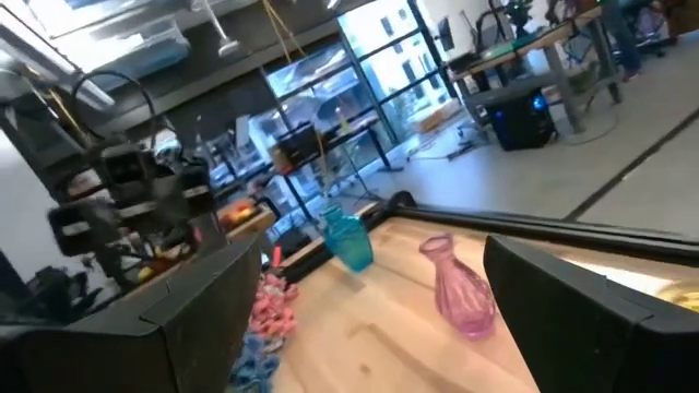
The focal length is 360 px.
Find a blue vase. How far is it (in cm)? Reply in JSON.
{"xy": [345, 235], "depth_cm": 63.2}
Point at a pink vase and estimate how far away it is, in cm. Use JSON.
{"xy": [464, 300], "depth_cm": 35.7}
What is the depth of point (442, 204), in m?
3.022
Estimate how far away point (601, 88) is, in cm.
311.2
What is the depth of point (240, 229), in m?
1.716
